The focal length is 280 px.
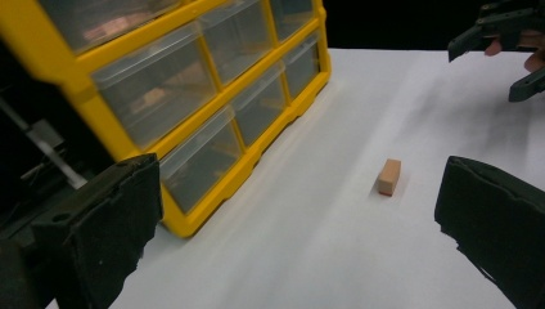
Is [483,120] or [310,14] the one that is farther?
[310,14]

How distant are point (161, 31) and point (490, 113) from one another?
16.31 inches

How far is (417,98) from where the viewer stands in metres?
0.43

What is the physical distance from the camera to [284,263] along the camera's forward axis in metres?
0.28

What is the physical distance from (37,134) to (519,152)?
173.1 centimetres

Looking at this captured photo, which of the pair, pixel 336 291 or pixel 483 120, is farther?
pixel 483 120

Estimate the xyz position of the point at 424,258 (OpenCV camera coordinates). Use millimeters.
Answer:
(139, 94, 253)

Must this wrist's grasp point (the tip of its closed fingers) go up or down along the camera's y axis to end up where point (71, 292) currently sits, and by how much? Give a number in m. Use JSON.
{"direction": "down", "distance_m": 0.021}

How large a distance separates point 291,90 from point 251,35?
123mm

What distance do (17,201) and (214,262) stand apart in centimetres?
177.8

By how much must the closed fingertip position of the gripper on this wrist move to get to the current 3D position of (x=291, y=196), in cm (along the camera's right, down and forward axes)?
(1.3, 4.3, 22.7)

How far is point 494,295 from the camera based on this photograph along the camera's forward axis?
222mm

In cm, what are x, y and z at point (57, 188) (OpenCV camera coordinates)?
(-119.4, 18.7, 153.5)

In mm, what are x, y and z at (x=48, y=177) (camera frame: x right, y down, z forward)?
(-1323, 130, 1631)

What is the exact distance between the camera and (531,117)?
351mm

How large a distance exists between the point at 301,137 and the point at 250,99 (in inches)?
4.37

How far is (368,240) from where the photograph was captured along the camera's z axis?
10.93 inches

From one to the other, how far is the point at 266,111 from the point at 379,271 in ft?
0.82

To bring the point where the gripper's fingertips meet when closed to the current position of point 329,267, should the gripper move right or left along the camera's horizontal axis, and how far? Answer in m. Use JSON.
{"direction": "right", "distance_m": 0.045}

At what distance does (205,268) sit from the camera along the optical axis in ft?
0.96

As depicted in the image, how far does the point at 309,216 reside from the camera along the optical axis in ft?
1.03

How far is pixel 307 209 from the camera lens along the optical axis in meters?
0.32

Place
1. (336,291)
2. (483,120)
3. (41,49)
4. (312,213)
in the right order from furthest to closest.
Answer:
(483,120), (312,213), (336,291), (41,49)

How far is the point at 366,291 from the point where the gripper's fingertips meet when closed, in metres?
0.19

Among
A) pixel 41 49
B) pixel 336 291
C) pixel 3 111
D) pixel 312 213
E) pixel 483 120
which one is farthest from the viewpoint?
pixel 3 111

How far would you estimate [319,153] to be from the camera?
388mm

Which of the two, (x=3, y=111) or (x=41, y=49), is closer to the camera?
(x=41, y=49)
